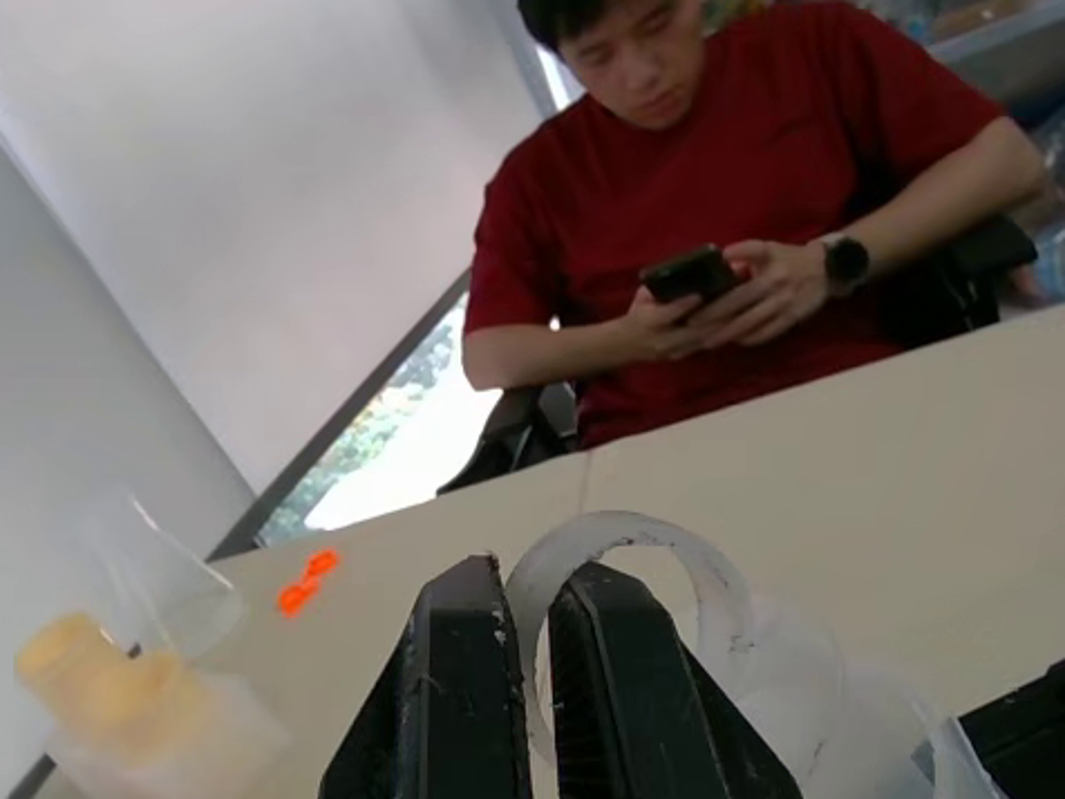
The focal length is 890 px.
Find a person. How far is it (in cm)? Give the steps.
Location: (730, 184)
Edges: (486, 186), (926, 256)
Size in the image = sqrt((926 - 486)**2 + (256 - 186)**2) = 446 px
Physical size ~ 51.3 cm
Depth = focal length * physical size / size in the image = 890 * 51.3 / 446 = 102.4 cm
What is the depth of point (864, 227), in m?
0.895
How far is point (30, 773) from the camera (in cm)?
71.6
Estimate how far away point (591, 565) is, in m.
0.092
